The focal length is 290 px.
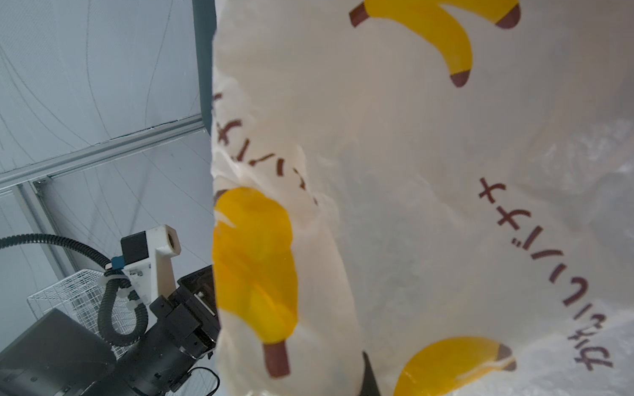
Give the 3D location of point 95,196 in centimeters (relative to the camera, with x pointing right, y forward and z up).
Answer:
(-52.5, 75.1, 0.2)

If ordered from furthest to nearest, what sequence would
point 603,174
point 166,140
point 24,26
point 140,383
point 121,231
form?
point 166,140 > point 121,231 > point 24,26 > point 140,383 > point 603,174

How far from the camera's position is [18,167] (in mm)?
687

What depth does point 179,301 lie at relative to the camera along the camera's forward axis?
29.0 centimetres

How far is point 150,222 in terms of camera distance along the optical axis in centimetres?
77.1

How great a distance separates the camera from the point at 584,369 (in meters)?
0.096

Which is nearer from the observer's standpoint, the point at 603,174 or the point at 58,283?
the point at 603,174

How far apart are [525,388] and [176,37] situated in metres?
0.732

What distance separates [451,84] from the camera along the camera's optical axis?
0.098m

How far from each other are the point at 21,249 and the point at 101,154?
23.6 cm

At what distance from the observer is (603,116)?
8.2 centimetres

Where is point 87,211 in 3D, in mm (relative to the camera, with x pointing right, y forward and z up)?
(-533, 735, -32)

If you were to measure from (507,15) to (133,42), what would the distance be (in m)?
0.669

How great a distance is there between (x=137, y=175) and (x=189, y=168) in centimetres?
12.1

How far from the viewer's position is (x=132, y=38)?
57.1cm

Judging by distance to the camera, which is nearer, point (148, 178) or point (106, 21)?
point (106, 21)

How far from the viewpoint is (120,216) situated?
75.4 centimetres
